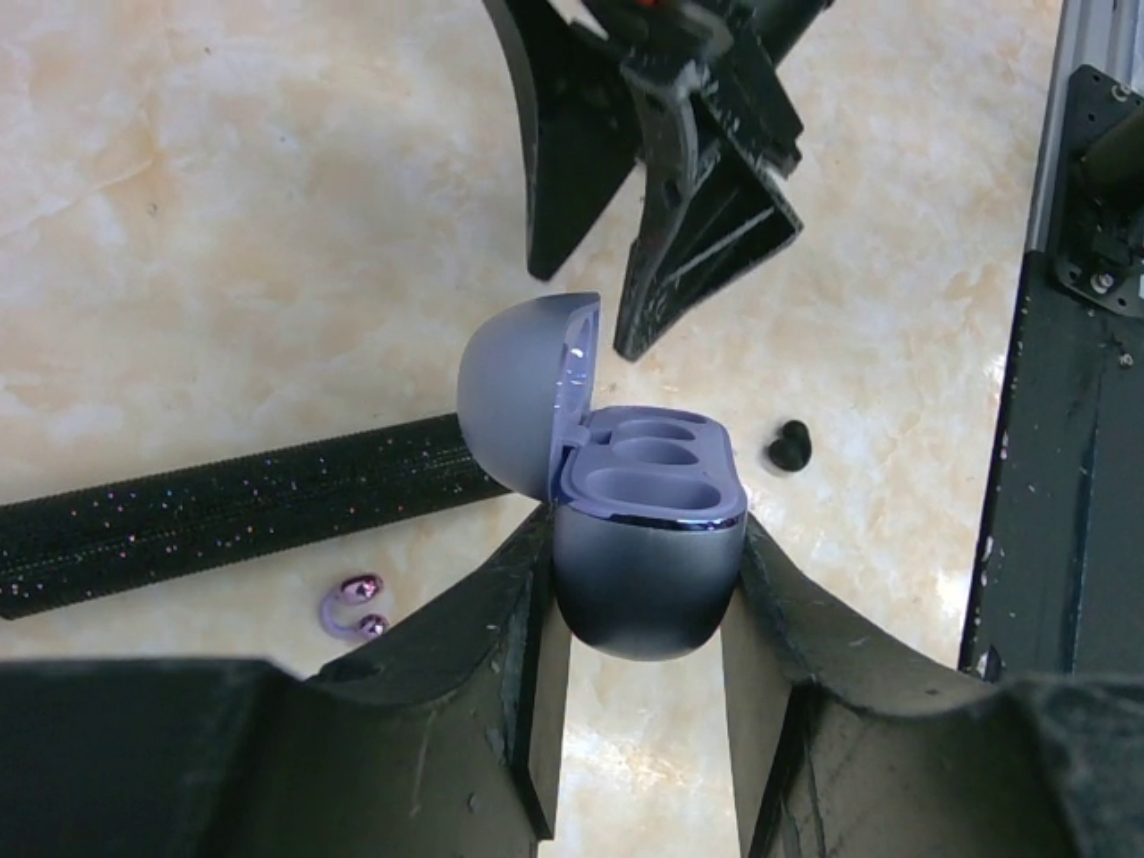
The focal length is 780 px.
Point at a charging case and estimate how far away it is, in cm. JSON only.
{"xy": [628, 465], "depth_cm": 10.5}
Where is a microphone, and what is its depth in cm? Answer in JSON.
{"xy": [38, 555], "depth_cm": 25.3}
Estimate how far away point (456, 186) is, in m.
0.382
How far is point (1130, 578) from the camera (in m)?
0.448
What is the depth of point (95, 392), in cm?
30.6
